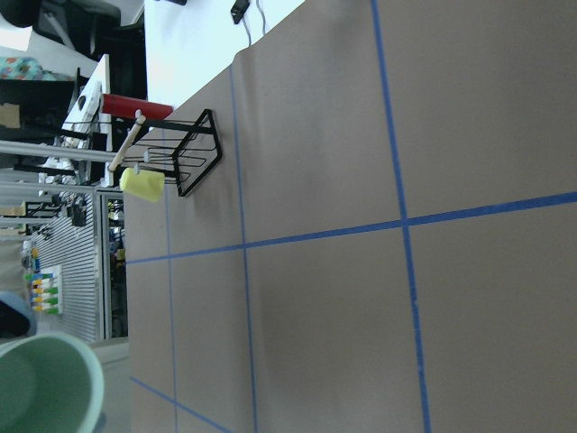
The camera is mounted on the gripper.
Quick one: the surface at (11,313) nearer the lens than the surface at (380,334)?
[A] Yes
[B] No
A
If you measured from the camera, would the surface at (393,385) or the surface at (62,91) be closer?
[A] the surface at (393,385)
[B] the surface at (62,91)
A
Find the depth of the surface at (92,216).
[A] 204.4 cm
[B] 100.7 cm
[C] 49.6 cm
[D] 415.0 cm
A
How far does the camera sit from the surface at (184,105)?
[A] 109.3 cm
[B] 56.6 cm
A
